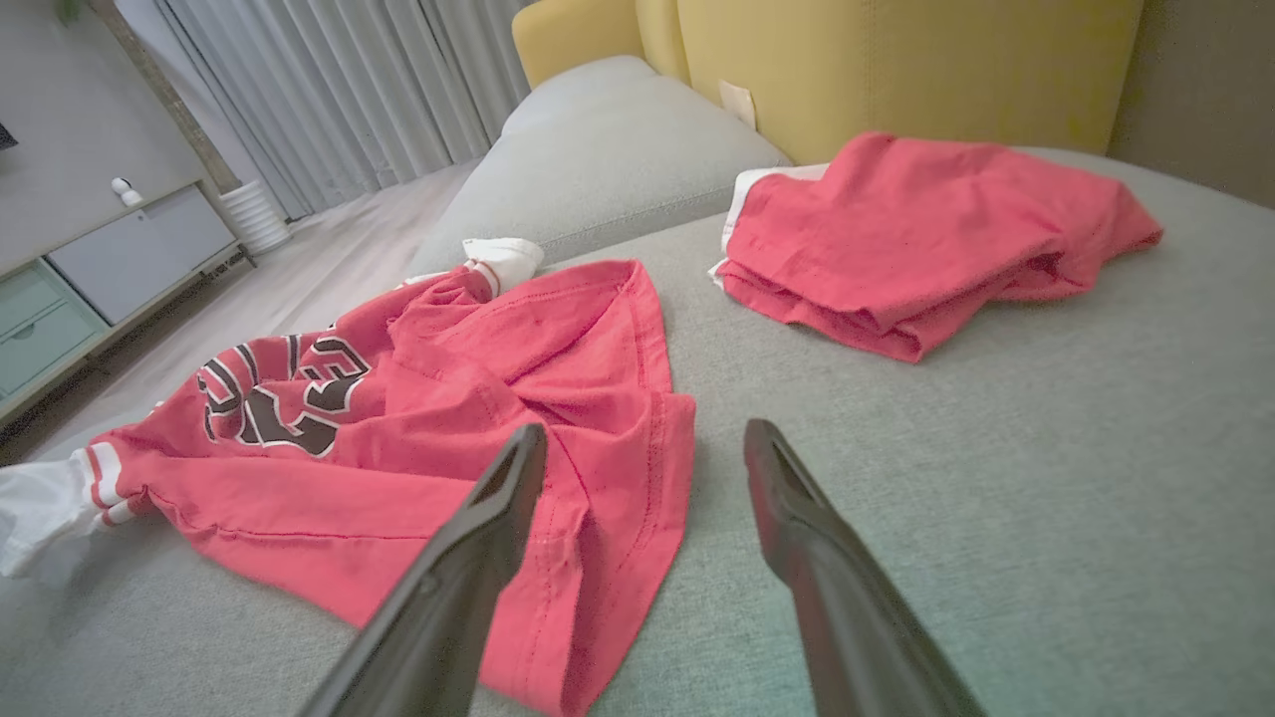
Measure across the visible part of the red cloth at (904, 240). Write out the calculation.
Physical span ≈ 16.9 cm
Edge pixels: (746, 197), (1087, 290)
Apparent span = √((1087 - 746)² + (290 - 197)²) = 353 px
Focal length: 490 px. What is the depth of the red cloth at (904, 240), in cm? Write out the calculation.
Distance from the camera = focal length · physical span / apparent span = 490 · 16.9 / 353 = 23.5 cm
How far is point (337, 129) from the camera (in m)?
3.287
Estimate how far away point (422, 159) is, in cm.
344.0
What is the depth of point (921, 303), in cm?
20.4
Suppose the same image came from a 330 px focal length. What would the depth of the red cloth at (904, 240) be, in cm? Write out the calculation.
Distance from the camera = focal length · physical span / apparent span = 330 · 16.9 / 353 = 15.8 cm
